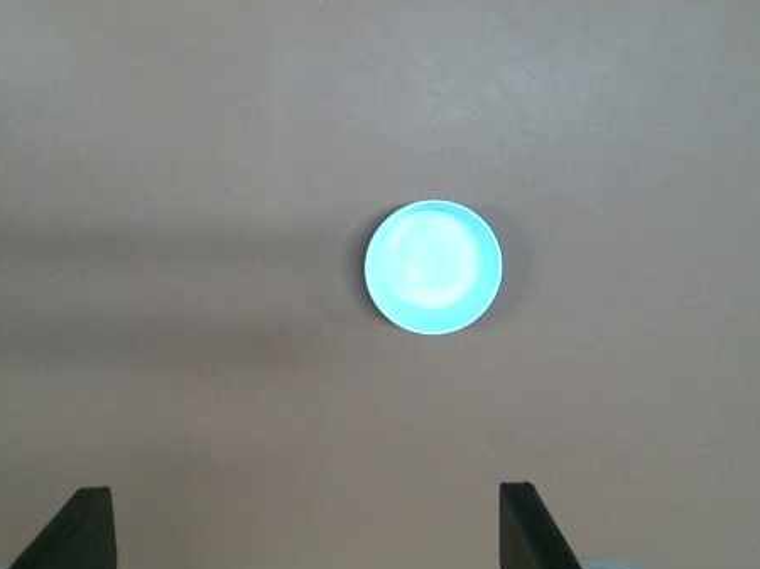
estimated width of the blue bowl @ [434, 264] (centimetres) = 12.4
